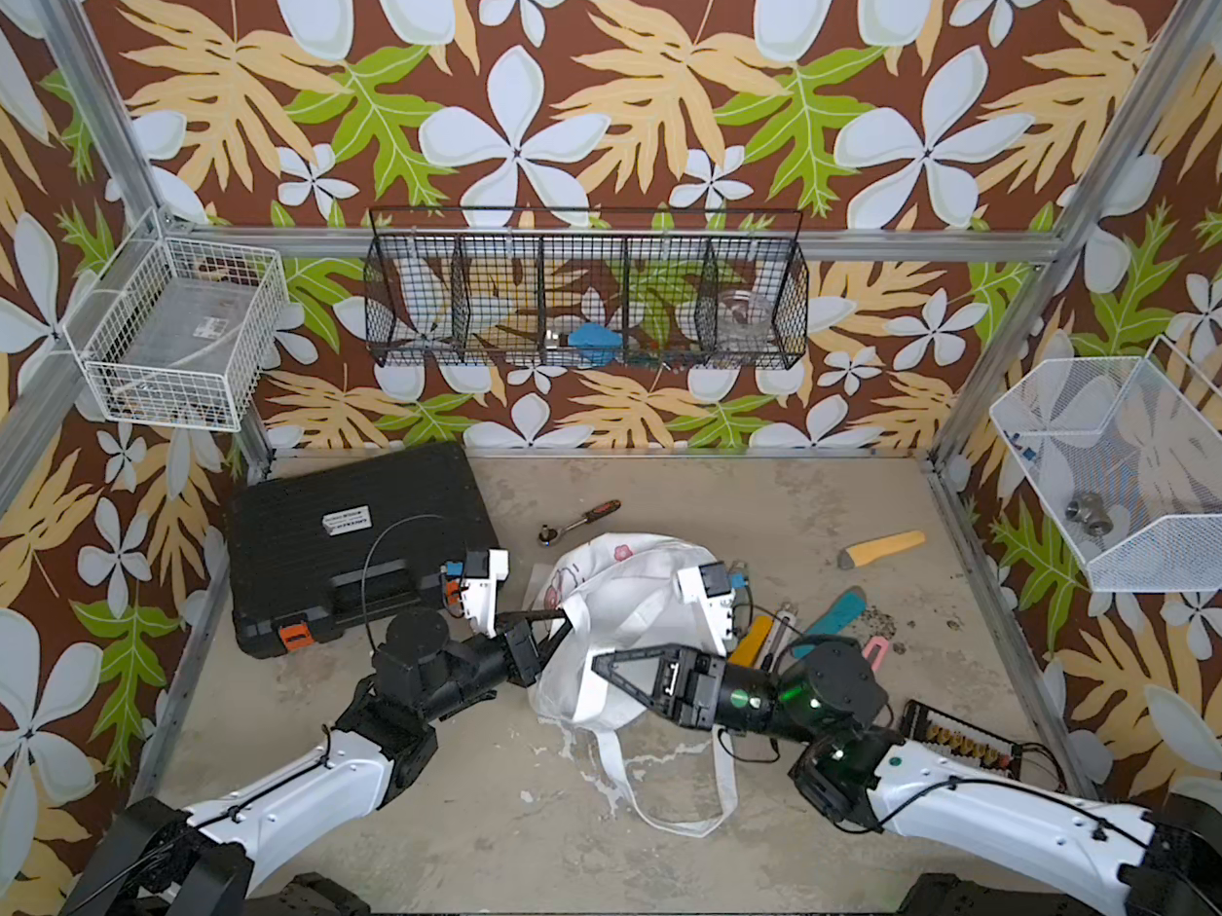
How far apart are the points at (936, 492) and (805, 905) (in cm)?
73.5
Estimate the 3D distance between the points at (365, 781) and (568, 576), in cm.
33.5
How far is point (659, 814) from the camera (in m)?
0.859
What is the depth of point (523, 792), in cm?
87.5
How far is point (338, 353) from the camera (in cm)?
111.6
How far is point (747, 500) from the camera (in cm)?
116.3
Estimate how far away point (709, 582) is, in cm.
64.3
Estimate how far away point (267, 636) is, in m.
0.937
